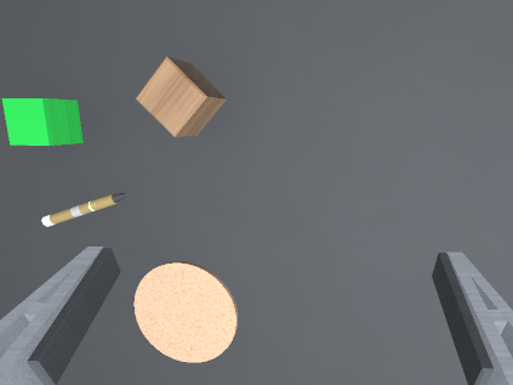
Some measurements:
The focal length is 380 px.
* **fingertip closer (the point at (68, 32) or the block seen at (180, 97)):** block seen at (180, 97)
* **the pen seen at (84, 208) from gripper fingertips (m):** 0.29
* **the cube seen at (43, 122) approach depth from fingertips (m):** 0.19
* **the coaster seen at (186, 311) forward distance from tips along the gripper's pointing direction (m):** 0.14
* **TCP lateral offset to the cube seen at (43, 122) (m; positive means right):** -0.19
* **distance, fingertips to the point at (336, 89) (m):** 0.20
